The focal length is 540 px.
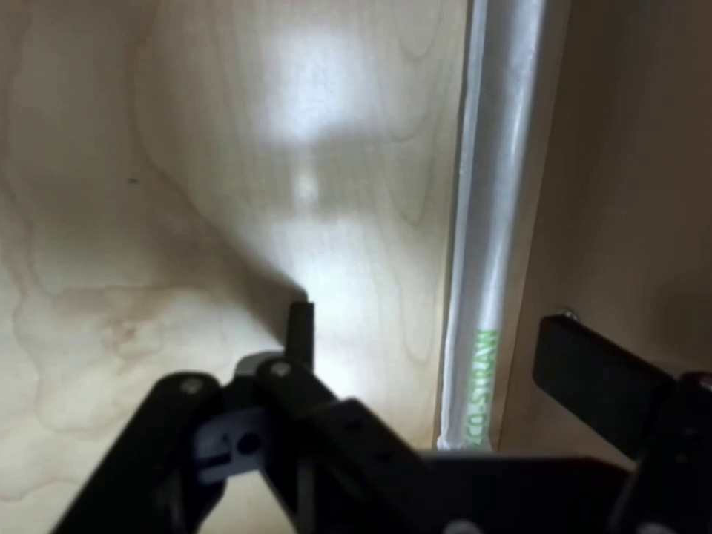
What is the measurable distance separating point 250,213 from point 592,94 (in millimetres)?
95

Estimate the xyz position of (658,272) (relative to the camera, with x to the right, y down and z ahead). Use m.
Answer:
(0.075, 0.001, 0.142)

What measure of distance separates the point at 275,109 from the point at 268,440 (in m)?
0.08

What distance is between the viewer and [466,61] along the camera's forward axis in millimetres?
143

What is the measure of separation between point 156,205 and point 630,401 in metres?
0.11

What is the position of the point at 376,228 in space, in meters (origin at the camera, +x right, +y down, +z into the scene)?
(0.006, -0.011, 0.157)

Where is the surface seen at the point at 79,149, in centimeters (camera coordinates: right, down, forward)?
(-6.2, -2.6, 11.8)

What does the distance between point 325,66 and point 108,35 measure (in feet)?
0.16

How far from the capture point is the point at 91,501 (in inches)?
3.13

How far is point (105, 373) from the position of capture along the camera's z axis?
145mm

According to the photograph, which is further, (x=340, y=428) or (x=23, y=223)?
(x=23, y=223)

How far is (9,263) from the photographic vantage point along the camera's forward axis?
0.398ft

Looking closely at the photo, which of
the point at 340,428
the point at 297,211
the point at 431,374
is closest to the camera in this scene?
the point at 340,428

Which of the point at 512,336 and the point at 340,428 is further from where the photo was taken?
the point at 512,336

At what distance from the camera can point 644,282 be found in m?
0.15

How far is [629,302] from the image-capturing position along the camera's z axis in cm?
15.1

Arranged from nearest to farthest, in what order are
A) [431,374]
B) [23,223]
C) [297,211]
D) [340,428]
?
[340,428]
[23,223]
[297,211]
[431,374]

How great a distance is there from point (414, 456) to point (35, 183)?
0.324 feet

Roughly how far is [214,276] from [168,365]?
0.099 feet

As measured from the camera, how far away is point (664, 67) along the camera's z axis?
129 mm

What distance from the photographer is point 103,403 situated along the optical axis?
14.9cm

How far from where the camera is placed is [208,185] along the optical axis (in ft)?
0.43

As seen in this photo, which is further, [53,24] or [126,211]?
[126,211]
